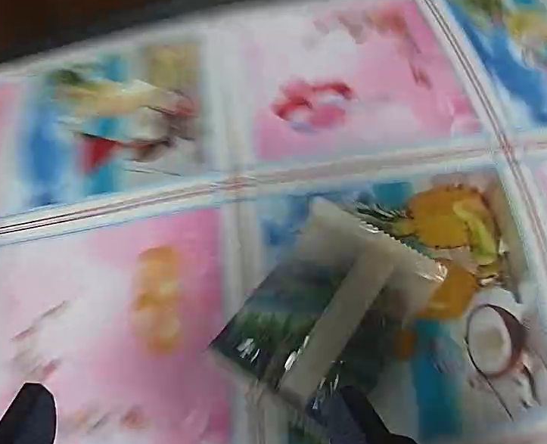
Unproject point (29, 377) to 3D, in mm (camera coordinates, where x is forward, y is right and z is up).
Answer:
(191, -115, -73)

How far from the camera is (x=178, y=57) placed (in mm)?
282

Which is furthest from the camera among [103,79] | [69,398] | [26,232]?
[103,79]

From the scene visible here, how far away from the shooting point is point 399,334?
0.187 m

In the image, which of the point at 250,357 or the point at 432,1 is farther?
the point at 432,1

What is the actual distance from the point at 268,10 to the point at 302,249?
182 mm

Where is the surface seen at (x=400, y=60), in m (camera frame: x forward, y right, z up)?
(0.261, 0.078, 0.096)

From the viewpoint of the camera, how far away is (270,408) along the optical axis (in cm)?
17.9

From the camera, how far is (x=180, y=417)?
17.9 cm

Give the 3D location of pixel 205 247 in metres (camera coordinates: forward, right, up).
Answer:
(0.216, -0.032, -0.012)

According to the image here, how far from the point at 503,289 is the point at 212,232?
5.47 inches

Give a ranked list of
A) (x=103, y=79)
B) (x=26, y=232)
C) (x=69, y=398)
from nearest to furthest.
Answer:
1. (x=69, y=398)
2. (x=26, y=232)
3. (x=103, y=79)

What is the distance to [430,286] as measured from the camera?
7.67 inches

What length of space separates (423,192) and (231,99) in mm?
117

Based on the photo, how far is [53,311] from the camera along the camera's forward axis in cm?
20.7

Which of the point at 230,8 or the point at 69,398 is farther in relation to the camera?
the point at 230,8

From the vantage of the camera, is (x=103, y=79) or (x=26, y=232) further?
(x=103, y=79)

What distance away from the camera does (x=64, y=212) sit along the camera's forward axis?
23.4 cm

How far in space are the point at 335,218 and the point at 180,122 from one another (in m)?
0.107

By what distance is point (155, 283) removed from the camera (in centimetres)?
21.0

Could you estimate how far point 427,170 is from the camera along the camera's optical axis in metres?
0.225

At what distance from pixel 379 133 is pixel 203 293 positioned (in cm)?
12.2

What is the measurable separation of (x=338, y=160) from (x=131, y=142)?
0.375ft
